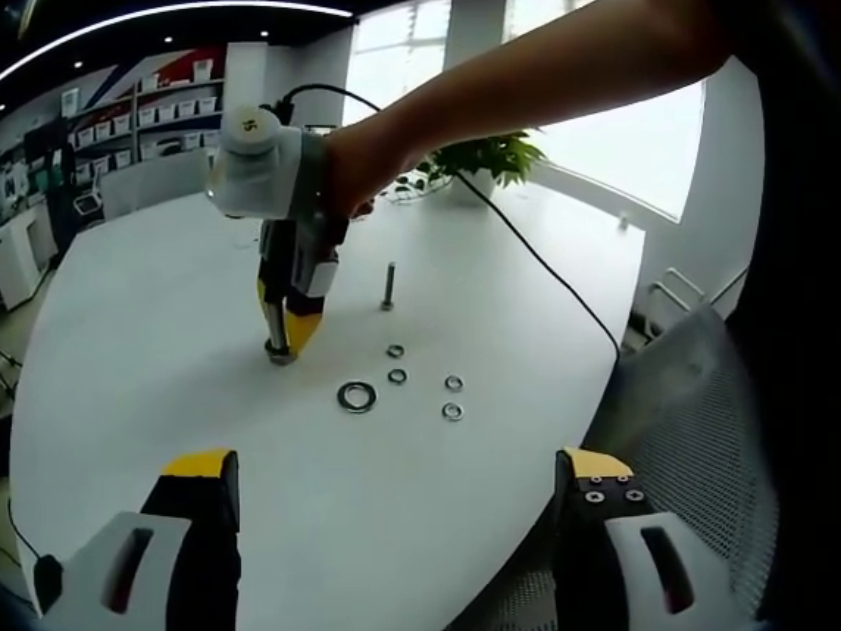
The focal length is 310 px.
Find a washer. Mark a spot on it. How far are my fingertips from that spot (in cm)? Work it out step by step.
Where the fingertips would meet: at (396, 466), depth ≈ 11.6 cm
Washer: at (346, 387), depth ≈ 27.5 cm
Forward = object depth − fingertip depth = 27.5 − 11.6 = 15.9 cm
Right of the fingertips ≈ -4.1 cm
Down from the fingertips ≈ 0.2 cm
Distance = √(forward² + right² + down²) = √(15.9² + (-4.1)² + 0.2²) = 16.4 cm
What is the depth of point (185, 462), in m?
0.082
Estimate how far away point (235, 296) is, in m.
0.375
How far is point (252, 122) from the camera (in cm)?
14.1
